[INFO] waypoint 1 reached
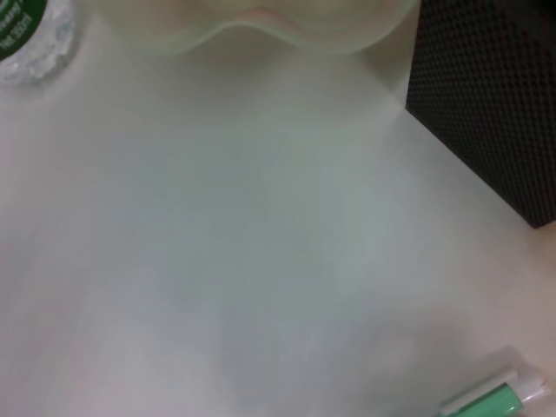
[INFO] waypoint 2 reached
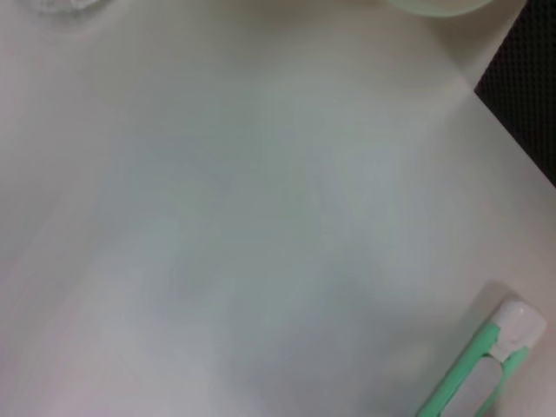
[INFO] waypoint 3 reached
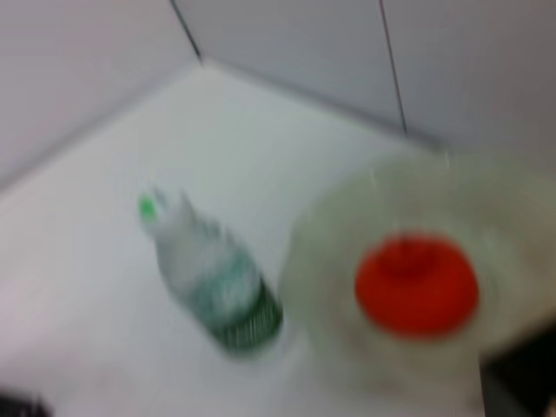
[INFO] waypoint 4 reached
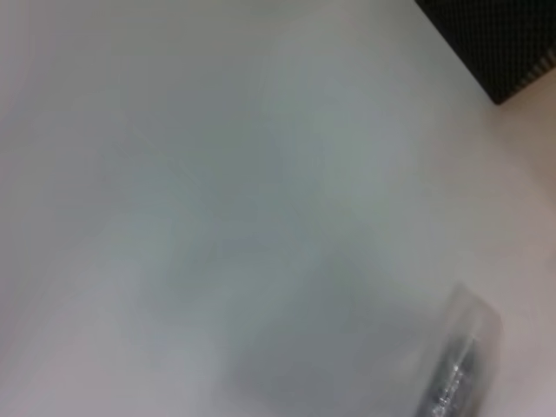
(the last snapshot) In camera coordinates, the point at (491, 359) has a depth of 191 millimeters.
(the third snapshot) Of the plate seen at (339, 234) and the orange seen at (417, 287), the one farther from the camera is the plate.
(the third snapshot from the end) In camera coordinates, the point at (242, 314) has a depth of 204 millimeters.
